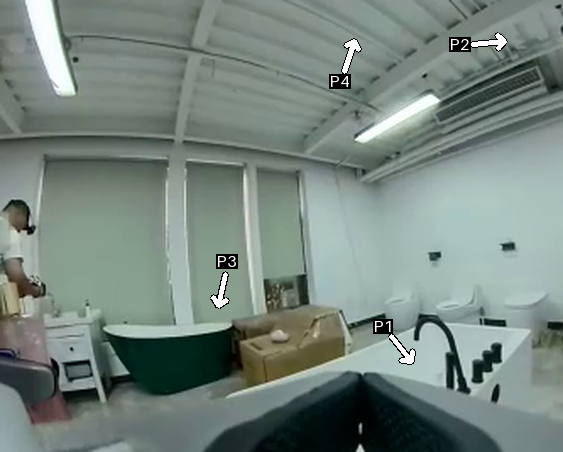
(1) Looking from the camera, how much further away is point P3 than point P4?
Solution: 1.37 m
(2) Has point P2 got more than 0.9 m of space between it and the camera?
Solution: Yes
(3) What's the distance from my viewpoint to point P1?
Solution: 1.33 m
